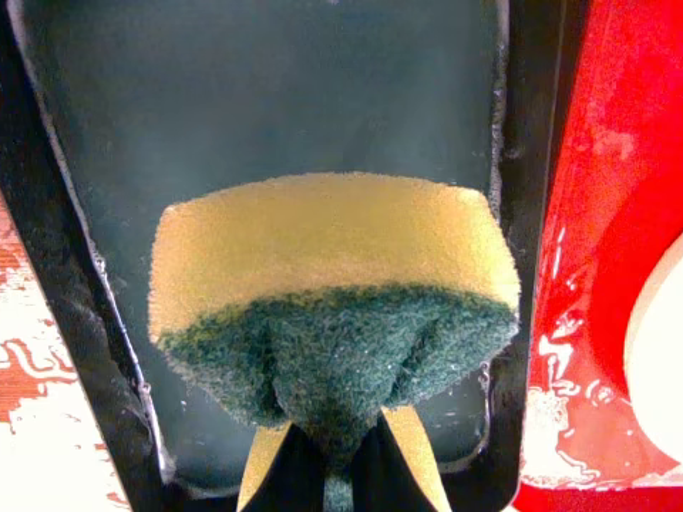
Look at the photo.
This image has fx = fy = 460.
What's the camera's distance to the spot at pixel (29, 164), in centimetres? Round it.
About 17 cm.
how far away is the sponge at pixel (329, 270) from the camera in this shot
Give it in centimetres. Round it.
About 5 cm.
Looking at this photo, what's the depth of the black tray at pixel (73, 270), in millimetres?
About 190 mm.
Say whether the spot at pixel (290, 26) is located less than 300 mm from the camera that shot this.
Yep.
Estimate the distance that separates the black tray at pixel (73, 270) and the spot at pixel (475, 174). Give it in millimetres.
About 172 mm.
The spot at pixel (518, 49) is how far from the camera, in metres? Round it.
About 0.17 m.
